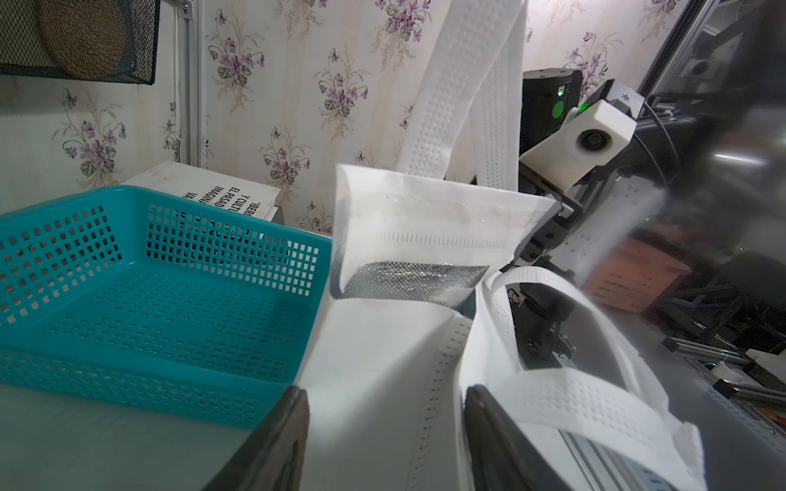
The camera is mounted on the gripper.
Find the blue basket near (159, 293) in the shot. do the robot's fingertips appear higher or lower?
Lower
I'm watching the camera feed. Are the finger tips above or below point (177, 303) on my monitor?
Below
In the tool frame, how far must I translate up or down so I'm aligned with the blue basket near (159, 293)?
Down: 0.147 m
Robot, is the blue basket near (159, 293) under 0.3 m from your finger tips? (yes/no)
No
